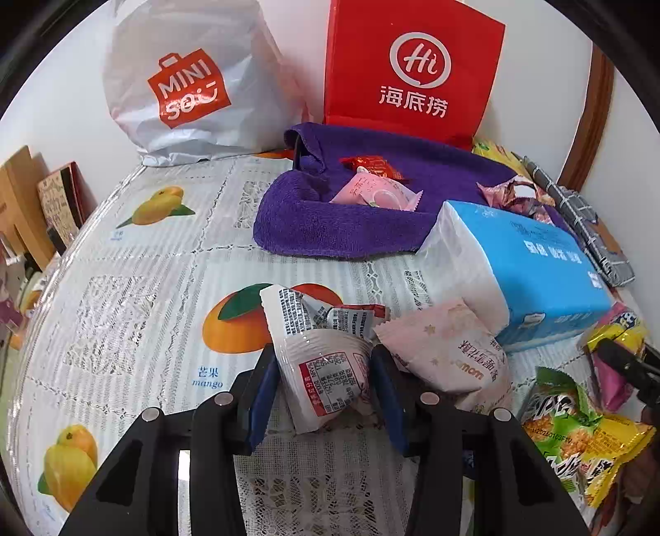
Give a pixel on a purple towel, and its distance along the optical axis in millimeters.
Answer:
[371, 223], 153 millimeters

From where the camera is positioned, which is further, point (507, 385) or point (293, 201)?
point (293, 201)

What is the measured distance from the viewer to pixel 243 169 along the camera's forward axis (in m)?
0.25

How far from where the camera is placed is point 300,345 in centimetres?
9.9

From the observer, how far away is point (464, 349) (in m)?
0.09

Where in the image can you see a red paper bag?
(413, 70)

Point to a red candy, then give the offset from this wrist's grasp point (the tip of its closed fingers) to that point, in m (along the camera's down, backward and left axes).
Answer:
[373, 165], offset (-0.155, -0.099, -0.048)

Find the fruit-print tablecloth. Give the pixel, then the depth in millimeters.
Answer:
[136,297], 137 millimeters

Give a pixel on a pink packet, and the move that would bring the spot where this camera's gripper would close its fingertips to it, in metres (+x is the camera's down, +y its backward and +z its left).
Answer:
(375, 194), offset (-0.105, -0.051, -0.038)

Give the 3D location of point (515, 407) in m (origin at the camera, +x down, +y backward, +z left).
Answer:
(0.074, -0.110, -0.116)

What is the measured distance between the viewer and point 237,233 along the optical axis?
7.15 inches

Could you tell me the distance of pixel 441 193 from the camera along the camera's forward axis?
25.4 cm

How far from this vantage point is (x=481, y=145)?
31.4cm

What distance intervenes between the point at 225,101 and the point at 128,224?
16.8 cm

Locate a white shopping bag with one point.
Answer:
(190, 83)

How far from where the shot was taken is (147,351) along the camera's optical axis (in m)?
0.12

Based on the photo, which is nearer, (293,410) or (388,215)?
(293,410)

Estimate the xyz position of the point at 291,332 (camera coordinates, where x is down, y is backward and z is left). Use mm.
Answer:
(19, -102, 14)

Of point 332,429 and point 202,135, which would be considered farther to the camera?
point 202,135

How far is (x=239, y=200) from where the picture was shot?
0.21 m

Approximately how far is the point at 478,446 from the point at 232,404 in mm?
79

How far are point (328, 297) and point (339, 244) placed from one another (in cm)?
3.5

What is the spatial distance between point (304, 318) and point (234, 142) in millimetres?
268
